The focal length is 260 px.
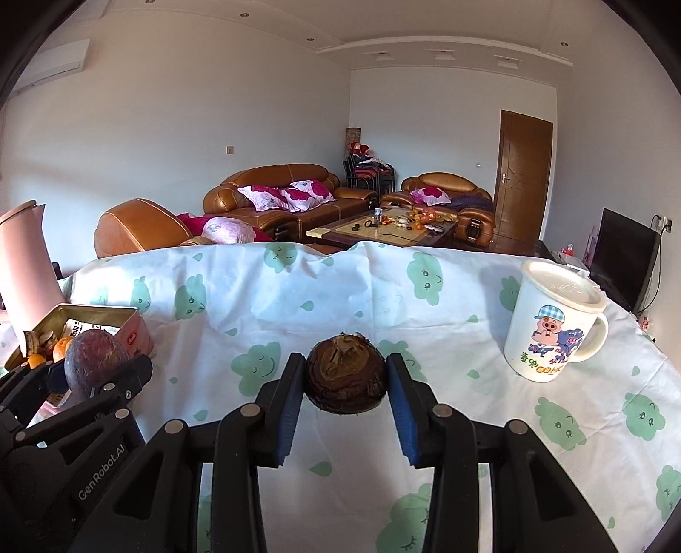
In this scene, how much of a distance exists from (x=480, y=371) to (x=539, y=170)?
4.432 meters

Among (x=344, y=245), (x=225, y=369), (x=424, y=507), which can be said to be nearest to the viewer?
(x=424, y=507)

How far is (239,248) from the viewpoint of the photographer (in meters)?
0.300

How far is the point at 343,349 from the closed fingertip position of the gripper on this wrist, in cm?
2.1

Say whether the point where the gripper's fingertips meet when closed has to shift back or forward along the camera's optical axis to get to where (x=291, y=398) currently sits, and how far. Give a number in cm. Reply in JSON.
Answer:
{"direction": "back", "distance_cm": 4.2}

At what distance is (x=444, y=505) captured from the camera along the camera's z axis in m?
0.039

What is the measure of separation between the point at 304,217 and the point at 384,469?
93.60 inches

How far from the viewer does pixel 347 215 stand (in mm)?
2950

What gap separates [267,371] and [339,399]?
136 mm

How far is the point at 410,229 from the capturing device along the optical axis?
181.5 cm

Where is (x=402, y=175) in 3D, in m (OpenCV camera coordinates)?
(0.982, -1.969, 3.993)

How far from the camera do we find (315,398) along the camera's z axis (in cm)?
10.7

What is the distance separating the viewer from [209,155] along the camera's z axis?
7.088 feet

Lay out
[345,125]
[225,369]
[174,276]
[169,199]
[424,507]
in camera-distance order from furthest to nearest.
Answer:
[345,125] > [169,199] > [174,276] > [225,369] > [424,507]

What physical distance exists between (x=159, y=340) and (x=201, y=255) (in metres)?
0.120

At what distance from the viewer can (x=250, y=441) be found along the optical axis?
0.064 meters

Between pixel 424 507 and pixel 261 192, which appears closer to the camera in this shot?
pixel 424 507

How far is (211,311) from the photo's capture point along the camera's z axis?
0.280 m

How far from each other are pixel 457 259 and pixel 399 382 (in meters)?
0.256

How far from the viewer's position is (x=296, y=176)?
2.960 m

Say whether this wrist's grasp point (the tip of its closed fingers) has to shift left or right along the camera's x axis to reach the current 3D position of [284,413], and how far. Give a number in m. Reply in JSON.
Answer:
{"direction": "left", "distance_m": 0.020}

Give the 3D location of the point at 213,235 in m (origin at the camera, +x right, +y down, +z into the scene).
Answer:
(-0.686, -0.300, 1.225)

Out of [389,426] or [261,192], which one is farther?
[261,192]

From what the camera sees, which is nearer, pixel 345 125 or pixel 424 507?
pixel 424 507

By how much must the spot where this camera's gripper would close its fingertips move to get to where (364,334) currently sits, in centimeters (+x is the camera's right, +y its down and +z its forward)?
(2.0, 0.6, 14.1)

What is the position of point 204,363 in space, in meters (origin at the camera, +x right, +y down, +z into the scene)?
(-0.133, 0.067, 0.218)

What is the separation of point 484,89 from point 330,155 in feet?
9.278
